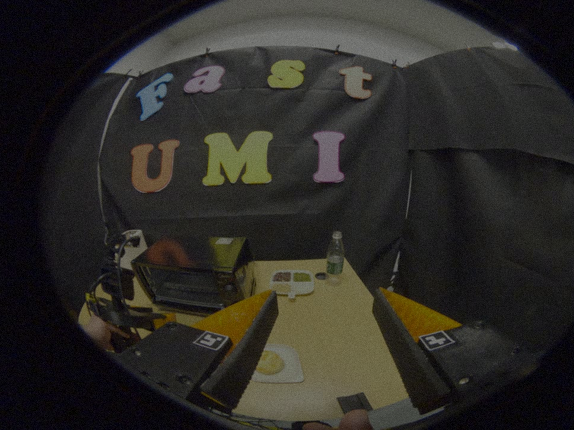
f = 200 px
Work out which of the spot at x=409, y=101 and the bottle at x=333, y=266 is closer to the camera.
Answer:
The bottle at x=333, y=266 is closest.
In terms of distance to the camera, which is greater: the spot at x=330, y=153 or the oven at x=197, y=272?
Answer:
The spot at x=330, y=153, it's more distant.
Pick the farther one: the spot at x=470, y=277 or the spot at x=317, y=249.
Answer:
The spot at x=317, y=249, it's more distant.
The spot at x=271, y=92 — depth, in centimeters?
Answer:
The spot at x=271, y=92 sits about 89.1 cm away.
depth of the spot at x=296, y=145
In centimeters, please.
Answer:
Approximately 95.8 cm.
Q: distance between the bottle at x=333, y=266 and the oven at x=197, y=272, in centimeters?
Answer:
Looks like 42.9 cm.
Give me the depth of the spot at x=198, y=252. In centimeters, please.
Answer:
Its depth is about 52.9 cm.
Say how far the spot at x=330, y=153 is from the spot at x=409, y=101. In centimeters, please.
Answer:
About 72.8 cm.
